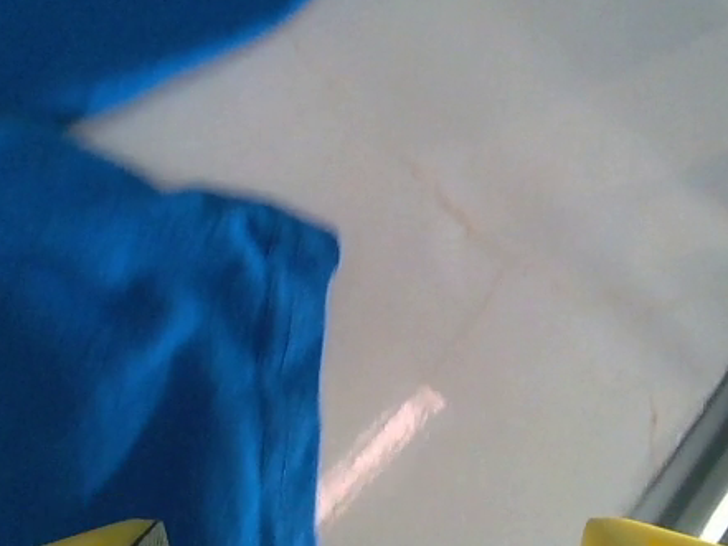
pixel column 61, row 363 further from lens than pixel column 400, row 469
True or false?
false
In three-dimensional space, how far apart are pixel column 474, row 507 and pixel column 387, row 360?
approximately 52 mm
Estimate how far from the lens pixel column 387, row 360 is.
approximately 179 mm
Less than 80 mm from the camera: is that where pixel column 397, row 116 is? True or false?
false
Estimate the camera's range to pixel column 408, row 23.
approximately 198 mm
